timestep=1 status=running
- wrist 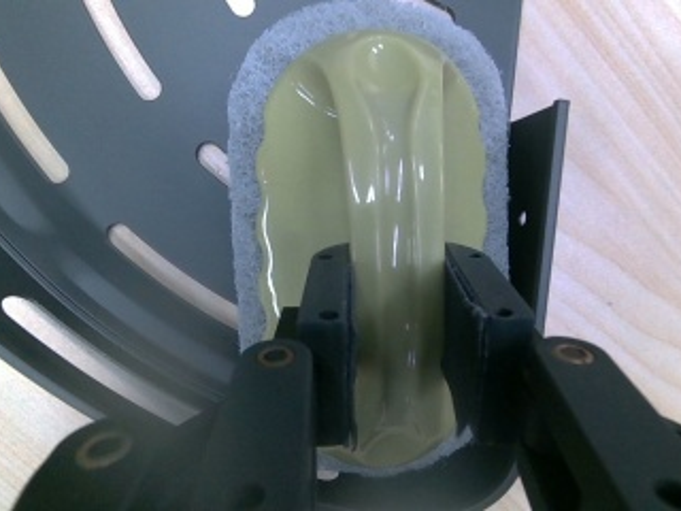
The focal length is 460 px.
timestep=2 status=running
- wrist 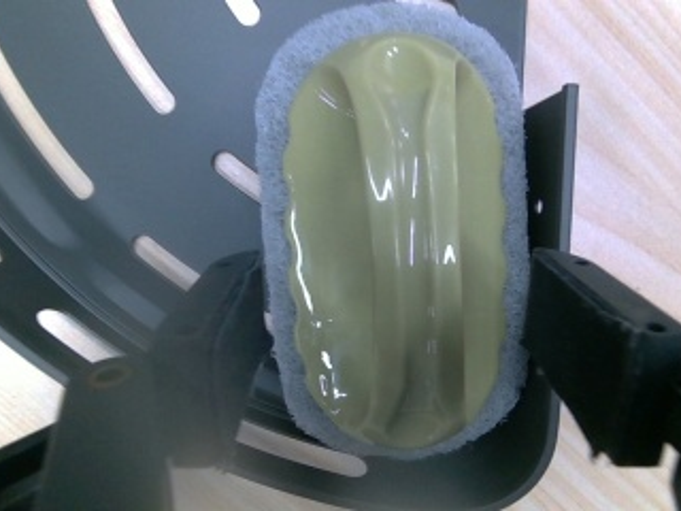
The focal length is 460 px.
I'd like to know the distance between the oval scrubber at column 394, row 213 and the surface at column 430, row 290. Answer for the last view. 1.7 cm
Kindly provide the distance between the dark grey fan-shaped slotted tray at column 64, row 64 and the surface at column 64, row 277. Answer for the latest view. 7.1 cm
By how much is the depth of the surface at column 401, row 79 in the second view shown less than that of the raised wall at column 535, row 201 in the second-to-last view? 3.2 cm
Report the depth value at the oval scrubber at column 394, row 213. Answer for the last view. 9.1 cm
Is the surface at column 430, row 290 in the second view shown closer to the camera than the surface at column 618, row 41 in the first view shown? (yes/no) yes
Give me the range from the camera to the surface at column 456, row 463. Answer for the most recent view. 14.6 cm
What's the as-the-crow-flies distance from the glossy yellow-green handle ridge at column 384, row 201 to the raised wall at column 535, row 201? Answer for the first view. 5.5 cm
